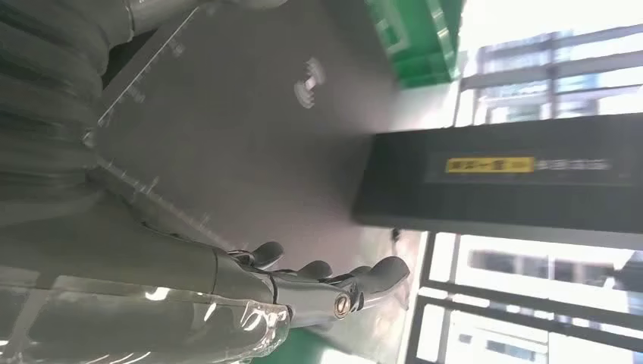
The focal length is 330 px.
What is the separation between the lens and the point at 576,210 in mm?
282

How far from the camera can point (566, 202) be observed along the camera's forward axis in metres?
0.289

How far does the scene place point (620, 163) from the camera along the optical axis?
0.284m

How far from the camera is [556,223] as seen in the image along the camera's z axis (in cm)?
28.5
